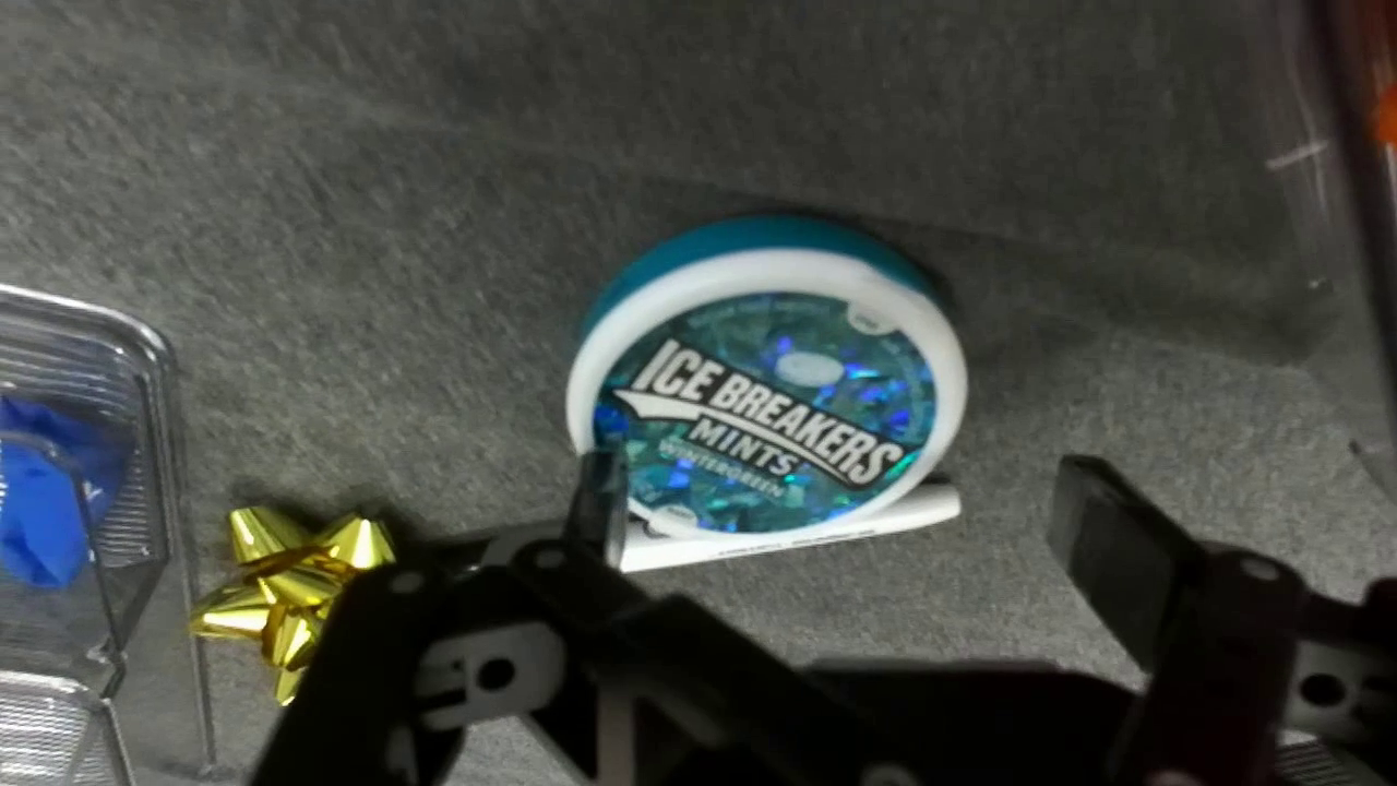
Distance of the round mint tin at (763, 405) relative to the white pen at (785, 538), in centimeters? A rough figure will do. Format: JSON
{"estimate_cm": 4}
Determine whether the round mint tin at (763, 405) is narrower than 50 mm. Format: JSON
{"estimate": false}
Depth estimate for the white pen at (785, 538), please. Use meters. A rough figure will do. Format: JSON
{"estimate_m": 0.19}
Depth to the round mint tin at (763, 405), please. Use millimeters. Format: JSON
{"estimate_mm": 157}
